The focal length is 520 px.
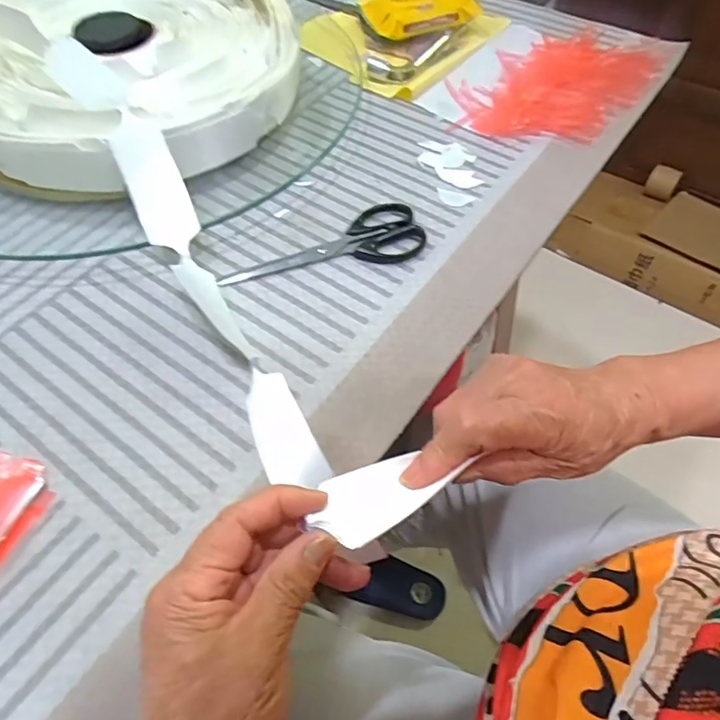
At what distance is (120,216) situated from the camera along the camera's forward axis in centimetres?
45.9

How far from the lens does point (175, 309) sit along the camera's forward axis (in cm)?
40.3

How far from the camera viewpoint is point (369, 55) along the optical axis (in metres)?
0.59

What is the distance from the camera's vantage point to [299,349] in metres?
0.38

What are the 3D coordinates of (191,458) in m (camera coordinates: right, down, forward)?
(-0.108, 0.063, 0.335)

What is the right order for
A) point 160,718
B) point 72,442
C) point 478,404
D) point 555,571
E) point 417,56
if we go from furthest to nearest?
point 417,56 > point 555,571 > point 72,442 > point 478,404 > point 160,718

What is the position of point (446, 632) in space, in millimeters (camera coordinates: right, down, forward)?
(153, 481, 920)

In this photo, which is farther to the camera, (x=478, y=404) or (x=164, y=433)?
(x=164, y=433)

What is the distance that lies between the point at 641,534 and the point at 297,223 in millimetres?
391

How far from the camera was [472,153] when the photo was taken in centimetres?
50.1

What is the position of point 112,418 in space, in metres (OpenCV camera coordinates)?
(-0.168, 0.040, 0.353)

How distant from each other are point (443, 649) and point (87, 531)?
0.79 m

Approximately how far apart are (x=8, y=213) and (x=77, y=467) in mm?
278

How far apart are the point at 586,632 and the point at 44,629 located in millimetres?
292

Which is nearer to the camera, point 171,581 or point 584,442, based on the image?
point 171,581

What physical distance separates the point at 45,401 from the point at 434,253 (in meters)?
0.31

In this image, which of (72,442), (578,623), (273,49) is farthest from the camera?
(273,49)

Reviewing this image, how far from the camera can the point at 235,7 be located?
0.54 m

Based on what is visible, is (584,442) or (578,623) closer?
(584,442)

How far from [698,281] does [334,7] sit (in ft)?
3.58

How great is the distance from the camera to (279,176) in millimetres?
487

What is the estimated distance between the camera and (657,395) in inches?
11.22

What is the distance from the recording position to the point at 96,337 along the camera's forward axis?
390mm
